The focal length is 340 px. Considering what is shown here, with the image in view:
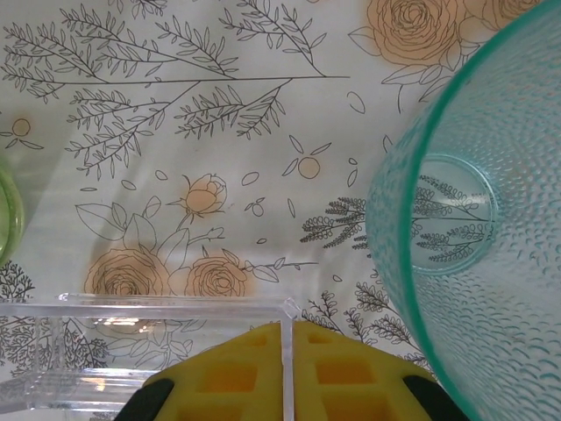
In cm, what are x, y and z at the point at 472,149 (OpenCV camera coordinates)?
(7.7, -2.5, 13.8)

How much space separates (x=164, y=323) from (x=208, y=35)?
0.128 meters

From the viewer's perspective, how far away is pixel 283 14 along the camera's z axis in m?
0.146

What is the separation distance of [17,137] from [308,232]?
0.140 metres

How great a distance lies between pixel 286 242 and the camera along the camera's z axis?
148 millimetres

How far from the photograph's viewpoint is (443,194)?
0.142 m

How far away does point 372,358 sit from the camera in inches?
2.75

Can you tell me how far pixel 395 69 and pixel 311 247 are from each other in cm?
8.3

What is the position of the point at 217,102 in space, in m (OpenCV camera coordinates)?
(-0.028, -0.047, 0.149)

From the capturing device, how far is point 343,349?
74mm

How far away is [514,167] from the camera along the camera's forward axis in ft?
0.448

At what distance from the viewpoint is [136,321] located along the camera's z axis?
6.00 inches

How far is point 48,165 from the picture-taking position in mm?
154

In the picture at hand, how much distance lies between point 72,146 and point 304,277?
0.120 meters

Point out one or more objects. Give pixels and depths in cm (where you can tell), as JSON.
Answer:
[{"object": "teal cup", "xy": [473, 219], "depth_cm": 14.2}, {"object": "clear plastic box", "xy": [140, 351]}]
